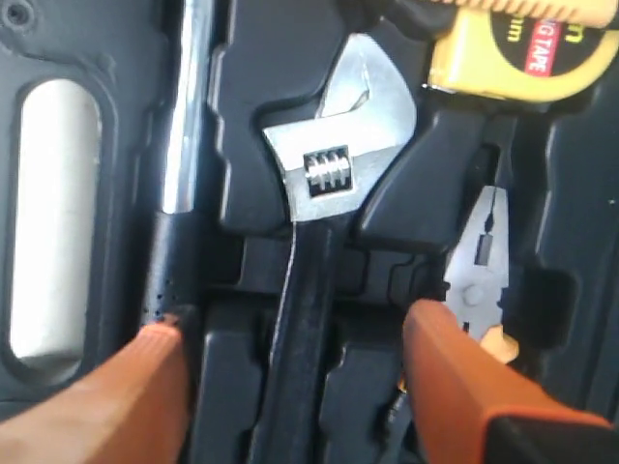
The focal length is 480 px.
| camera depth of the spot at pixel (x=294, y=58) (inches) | 5 |
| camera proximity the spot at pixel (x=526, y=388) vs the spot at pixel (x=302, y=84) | spot at pixel (x=526, y=388) |
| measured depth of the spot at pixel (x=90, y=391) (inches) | 3 |
